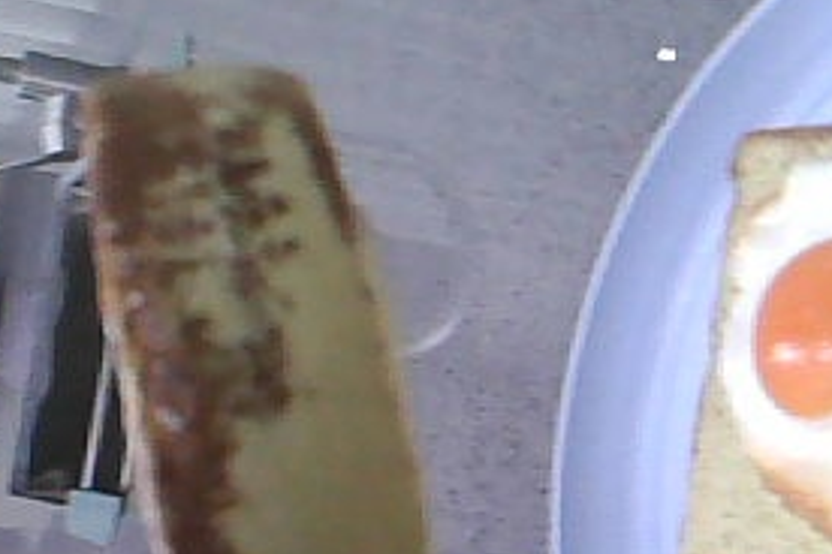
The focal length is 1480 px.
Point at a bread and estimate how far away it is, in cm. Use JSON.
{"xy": [281, 501], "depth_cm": 8.9}
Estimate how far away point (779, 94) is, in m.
0.35
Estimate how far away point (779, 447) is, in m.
0.31
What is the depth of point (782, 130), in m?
0.35
